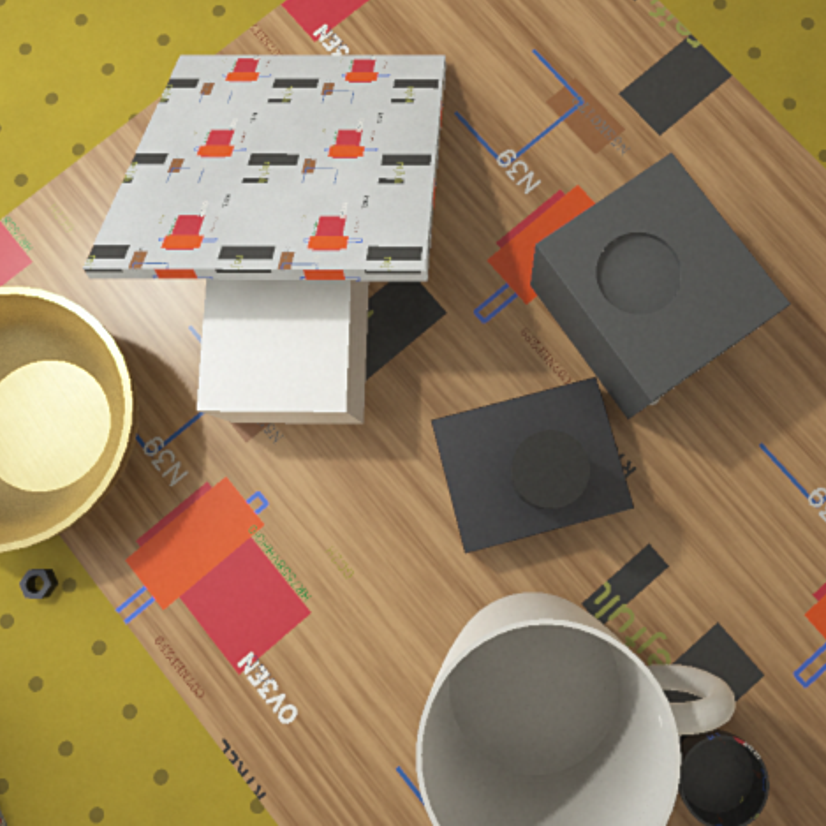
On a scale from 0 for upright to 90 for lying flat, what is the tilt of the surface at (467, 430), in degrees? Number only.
90
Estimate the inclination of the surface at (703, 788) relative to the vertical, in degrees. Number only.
90
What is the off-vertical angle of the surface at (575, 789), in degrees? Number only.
2
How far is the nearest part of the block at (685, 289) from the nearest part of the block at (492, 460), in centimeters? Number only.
0.5
